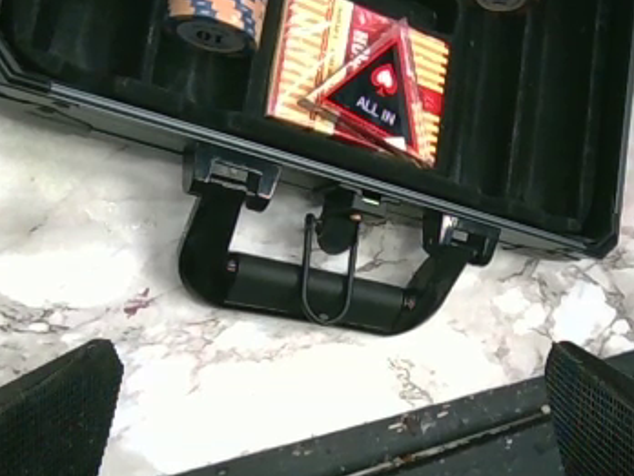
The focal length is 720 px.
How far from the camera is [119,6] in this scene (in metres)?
0.30

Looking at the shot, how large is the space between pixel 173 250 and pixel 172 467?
0.311 feet

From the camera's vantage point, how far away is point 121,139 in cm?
30.9

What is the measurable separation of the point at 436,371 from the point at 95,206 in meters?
0.19

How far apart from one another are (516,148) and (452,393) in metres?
0.14

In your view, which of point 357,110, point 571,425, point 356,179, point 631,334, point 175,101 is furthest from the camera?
point 631,334

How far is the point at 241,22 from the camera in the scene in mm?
292

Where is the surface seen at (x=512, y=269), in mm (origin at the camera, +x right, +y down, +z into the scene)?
(115, 18, 413)

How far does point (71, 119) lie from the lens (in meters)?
0.28

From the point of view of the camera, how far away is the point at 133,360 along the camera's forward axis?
30.8cm

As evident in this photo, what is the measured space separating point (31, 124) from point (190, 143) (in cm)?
6.7

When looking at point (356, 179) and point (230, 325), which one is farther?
point (230, 325)

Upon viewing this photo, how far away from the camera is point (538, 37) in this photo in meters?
0.41

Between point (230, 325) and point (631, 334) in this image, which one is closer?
point (230, 325)

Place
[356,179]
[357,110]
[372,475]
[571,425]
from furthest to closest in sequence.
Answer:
[372,475] → [357,110] → [356,179] → [571,425]

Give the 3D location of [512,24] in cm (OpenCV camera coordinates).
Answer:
(10.9, -11.9, 39.5)

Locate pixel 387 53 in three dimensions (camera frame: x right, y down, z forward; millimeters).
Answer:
(33, -86, 337)

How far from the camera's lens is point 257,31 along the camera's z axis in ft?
0.99

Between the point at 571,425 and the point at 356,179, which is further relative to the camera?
the point at 356,179

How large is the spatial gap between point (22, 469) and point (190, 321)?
0.692 feet

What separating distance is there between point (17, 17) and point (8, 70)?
0.083 feet

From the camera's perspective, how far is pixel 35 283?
292mm

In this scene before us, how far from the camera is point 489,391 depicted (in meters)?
0.40
